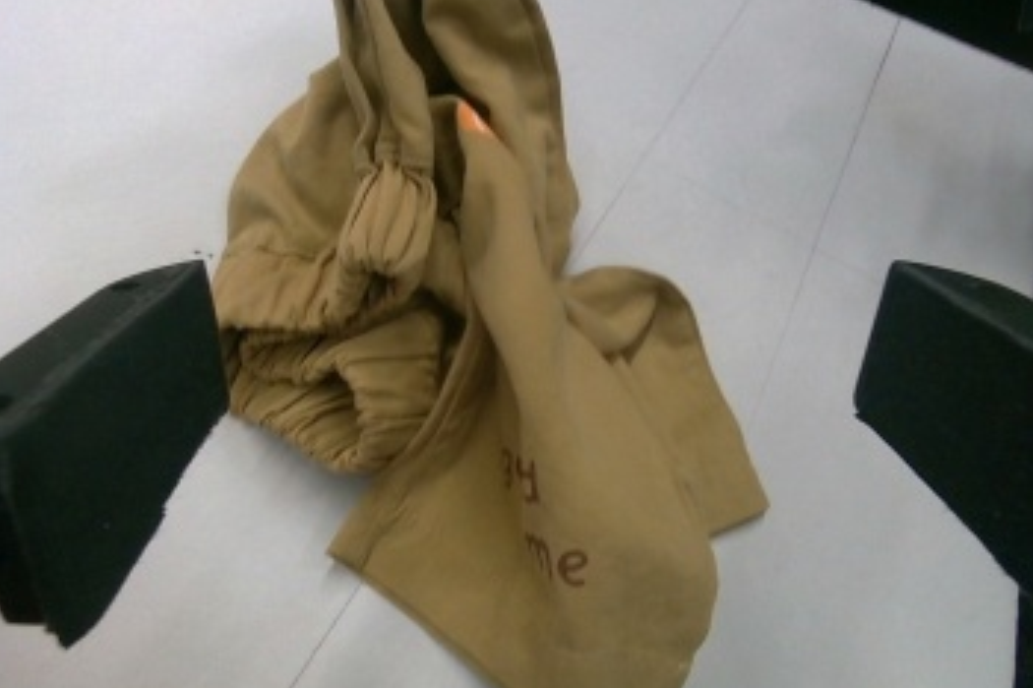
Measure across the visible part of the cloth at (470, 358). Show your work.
Real size ≈ 13.6 cm
Opposite edges: (297, 445), (643, 272)
Apparent size = √((643 - 297)² + (445 - 272)²) = 387 px
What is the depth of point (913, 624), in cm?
21.8
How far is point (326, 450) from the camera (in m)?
0.188
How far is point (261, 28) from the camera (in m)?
0.317
